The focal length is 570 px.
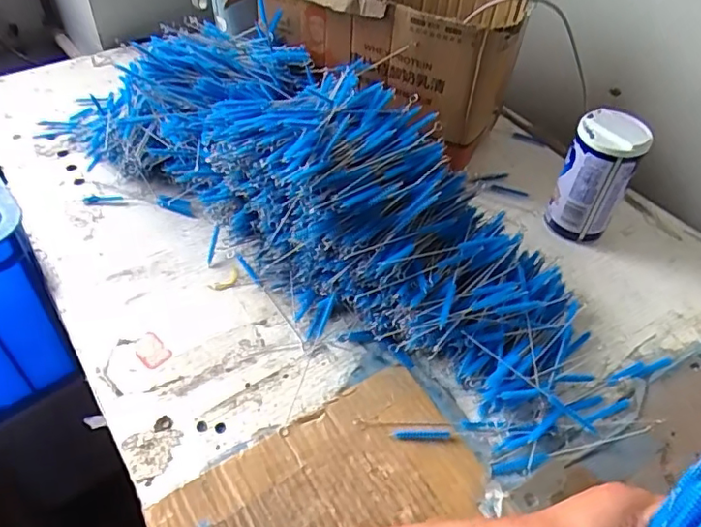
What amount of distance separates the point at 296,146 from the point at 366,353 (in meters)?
0.19

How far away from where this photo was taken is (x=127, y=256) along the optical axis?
1.880ft

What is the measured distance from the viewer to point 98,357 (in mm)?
484

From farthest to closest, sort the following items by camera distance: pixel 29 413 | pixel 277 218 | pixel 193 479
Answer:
pixel 29 413 > pixel 277 218 > pixel 193 479

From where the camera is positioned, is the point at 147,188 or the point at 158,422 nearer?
the point at 158,422

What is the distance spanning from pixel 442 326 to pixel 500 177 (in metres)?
0.27

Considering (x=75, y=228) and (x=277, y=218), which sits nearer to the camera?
(x=277, y=218)

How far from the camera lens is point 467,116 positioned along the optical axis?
1.980 ft

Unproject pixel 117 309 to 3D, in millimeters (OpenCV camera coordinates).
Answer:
(-217, 43, 530)

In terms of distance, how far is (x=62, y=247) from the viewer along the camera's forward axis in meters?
0.58

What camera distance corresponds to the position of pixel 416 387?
1.556 feet

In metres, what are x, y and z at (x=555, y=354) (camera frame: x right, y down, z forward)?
(0.176, 0.078, 0.487)

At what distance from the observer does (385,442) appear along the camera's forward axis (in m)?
0.44

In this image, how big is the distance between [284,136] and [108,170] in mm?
268

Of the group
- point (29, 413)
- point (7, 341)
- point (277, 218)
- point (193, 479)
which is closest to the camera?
point (193, 479)

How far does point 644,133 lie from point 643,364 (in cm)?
21.3

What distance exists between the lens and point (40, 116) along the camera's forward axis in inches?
29.57

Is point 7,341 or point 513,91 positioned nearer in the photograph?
point 7,341

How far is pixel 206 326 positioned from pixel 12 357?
10.29 inches

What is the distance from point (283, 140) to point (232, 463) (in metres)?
0.26

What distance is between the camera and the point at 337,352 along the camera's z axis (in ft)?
1.64

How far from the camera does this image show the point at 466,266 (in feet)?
1.64

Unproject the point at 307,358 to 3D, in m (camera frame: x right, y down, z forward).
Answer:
(-0.037, 0.083, 0.494)
